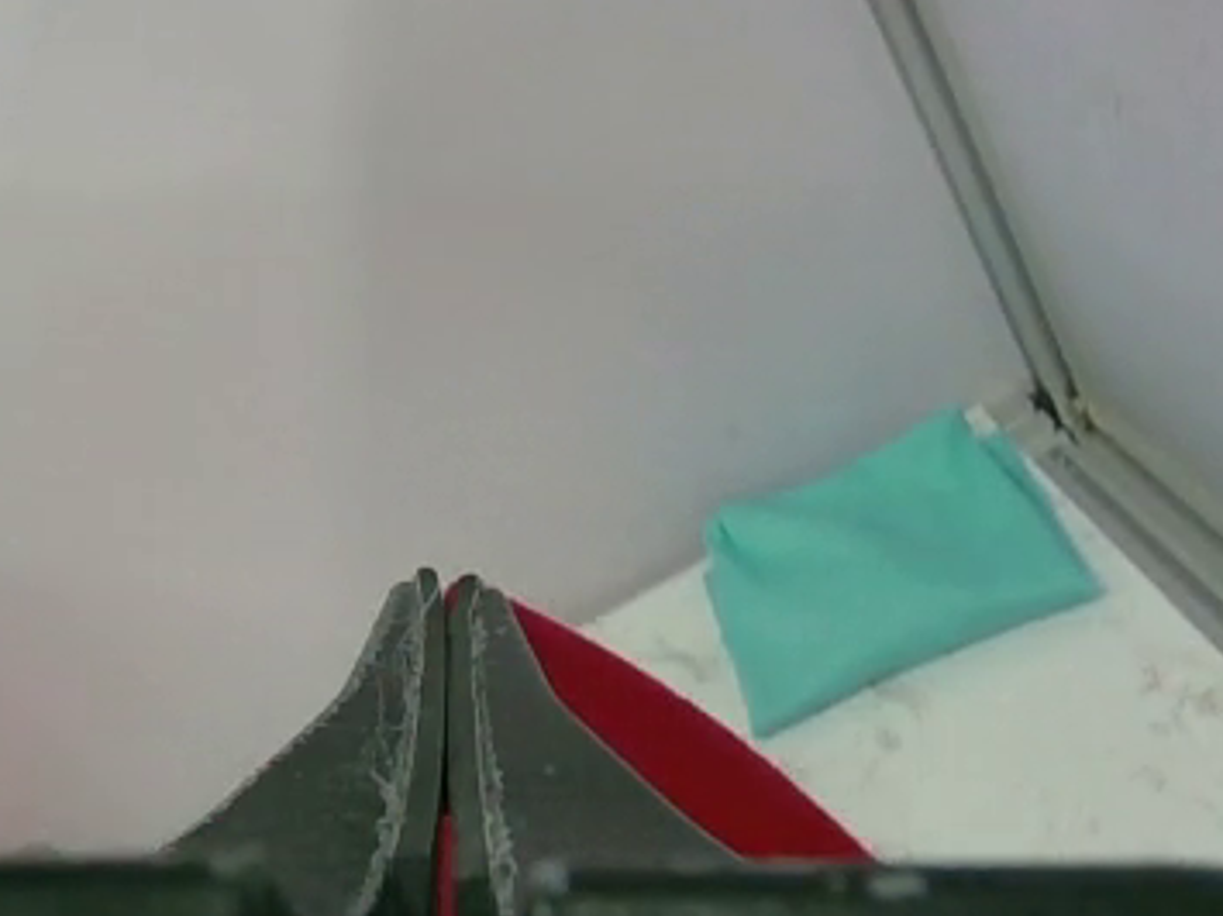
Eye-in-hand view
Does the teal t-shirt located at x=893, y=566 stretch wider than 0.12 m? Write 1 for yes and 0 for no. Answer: 1
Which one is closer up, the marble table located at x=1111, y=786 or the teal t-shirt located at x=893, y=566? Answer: It looks like the marble table is nearer.
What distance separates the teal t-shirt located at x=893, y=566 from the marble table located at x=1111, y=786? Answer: 19.5 cm or so.
